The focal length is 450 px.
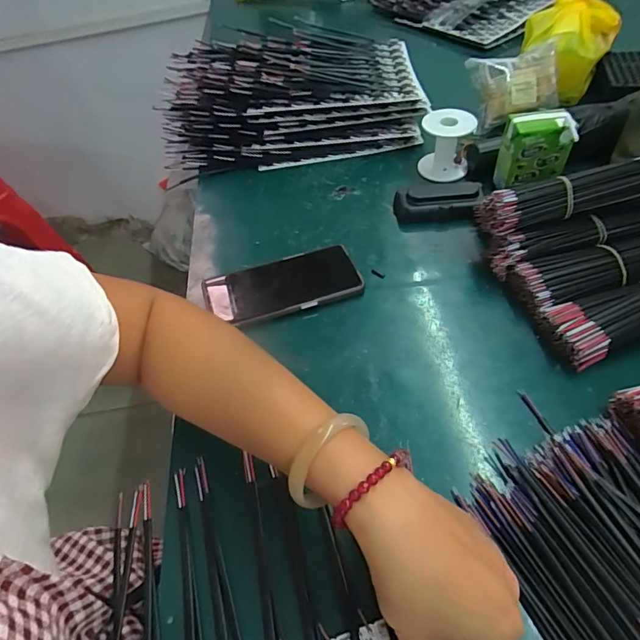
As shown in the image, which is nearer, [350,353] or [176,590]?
[176,590]

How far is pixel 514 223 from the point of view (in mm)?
436

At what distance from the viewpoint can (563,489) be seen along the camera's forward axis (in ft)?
1.015

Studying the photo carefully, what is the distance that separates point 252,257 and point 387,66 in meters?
0.377

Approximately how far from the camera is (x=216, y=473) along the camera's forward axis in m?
0.350

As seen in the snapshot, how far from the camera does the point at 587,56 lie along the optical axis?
0.585 metres

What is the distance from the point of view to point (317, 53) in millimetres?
660

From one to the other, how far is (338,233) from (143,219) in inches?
50.28

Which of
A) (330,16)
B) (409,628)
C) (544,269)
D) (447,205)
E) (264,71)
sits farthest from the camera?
(330,16)

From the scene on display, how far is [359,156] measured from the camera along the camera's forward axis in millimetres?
632

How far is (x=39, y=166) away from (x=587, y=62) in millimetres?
1545

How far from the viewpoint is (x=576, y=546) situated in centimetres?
29.1

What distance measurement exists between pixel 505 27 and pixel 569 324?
2.124ft

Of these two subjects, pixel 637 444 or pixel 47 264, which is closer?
pixel 47 264

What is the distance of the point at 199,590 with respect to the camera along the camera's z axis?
1.013 feet

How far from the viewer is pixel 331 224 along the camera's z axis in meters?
0.542

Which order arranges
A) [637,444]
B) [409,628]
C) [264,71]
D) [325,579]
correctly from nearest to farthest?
[409,628]
[325,579]
[637,444]
[264,71]

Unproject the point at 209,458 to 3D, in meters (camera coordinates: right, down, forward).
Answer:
(-0.088, 0.110, 0.354)

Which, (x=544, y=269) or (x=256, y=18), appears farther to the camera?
(x=256, y=18)

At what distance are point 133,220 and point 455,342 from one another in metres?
1.476

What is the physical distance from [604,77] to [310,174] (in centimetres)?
47.2

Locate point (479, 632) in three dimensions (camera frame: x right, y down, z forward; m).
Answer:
(0.080, 0.157, 0.223)

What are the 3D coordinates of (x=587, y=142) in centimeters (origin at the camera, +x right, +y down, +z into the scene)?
(33.1, -21.9, 55.1)
